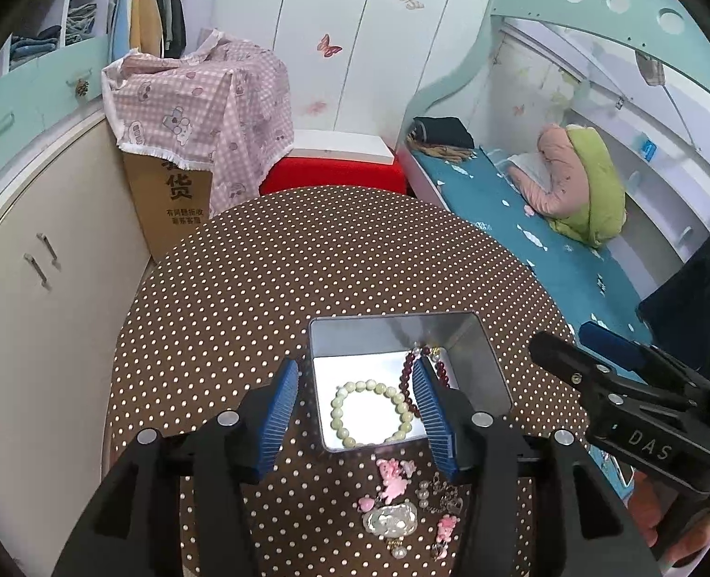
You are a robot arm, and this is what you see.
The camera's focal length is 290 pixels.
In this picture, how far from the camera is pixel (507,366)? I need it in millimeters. 287
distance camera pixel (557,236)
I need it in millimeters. 1157
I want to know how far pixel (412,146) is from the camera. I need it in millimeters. 1414
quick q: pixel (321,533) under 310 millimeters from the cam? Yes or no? Yes
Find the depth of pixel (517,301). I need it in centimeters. 36.1
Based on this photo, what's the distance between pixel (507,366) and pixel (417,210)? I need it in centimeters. 28.0
